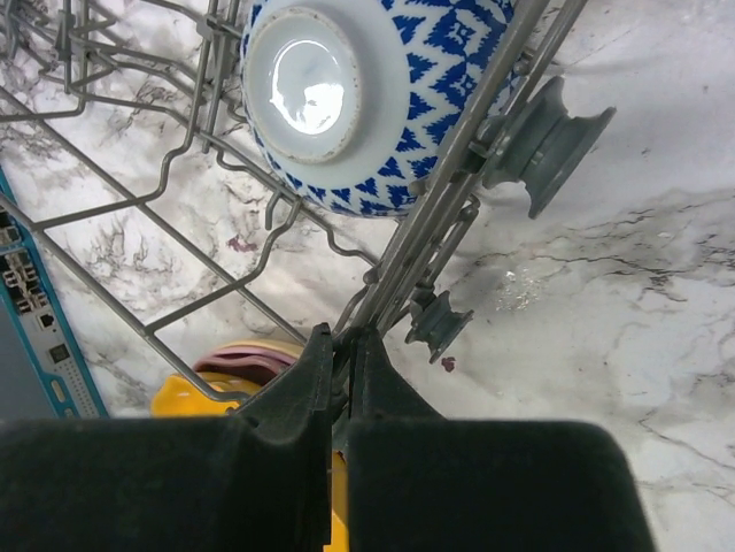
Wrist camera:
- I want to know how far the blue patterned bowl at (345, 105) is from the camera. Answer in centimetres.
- About 13.9 cm.
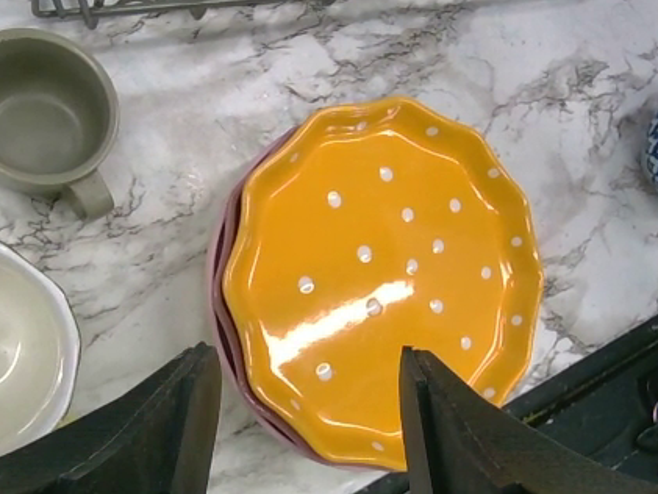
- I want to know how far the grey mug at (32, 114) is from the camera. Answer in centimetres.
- About 30.5 cm.
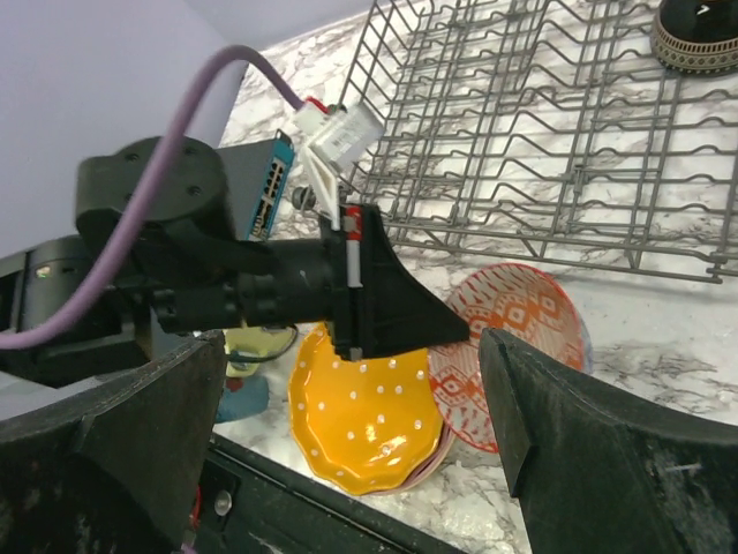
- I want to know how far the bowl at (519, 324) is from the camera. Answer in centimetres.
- About 31.7 cm.
